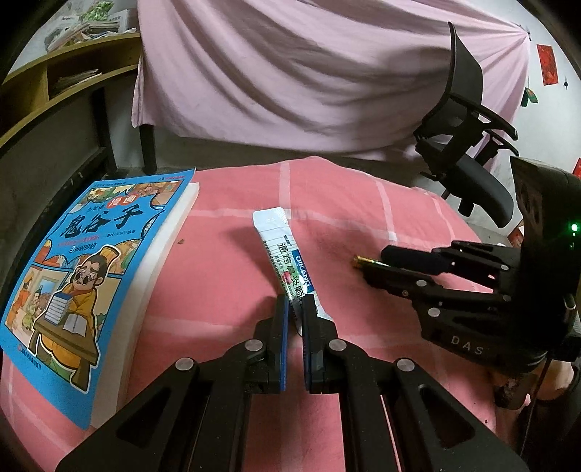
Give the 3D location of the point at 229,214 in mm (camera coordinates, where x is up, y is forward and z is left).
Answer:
(24, 169, 49)

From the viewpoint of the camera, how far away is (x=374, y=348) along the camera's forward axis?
0.369ft

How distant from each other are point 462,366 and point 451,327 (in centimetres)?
7.4

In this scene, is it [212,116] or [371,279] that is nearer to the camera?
[371,279]

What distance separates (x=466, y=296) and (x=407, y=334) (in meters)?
0.046

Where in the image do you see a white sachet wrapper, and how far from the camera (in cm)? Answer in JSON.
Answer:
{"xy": [287, 258], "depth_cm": 12.8}

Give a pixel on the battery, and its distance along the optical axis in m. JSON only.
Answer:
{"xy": [361, 260], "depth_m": 0.155}

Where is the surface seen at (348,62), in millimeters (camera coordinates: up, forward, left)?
(658, 585, -206)

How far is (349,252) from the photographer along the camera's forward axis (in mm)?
164

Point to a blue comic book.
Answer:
(84, 269)

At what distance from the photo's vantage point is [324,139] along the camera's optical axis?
836 millimetres

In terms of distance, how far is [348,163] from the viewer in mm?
1010

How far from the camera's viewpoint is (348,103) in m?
0.725

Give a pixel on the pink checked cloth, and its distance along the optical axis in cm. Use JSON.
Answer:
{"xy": [225, 269], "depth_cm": 13.2}

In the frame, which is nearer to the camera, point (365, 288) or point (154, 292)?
point (154, 292)

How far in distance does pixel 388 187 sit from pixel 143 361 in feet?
0.877

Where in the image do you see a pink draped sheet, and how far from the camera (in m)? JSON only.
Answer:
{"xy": [309, 73], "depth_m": 0.624}

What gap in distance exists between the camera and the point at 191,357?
9.3 centimetres

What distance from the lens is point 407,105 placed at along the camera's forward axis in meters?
0.709

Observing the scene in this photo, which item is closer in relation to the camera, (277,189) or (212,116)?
(277,189)

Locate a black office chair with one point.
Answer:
[472,145]

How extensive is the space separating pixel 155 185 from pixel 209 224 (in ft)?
0.211

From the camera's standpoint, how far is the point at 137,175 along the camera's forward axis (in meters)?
0.888
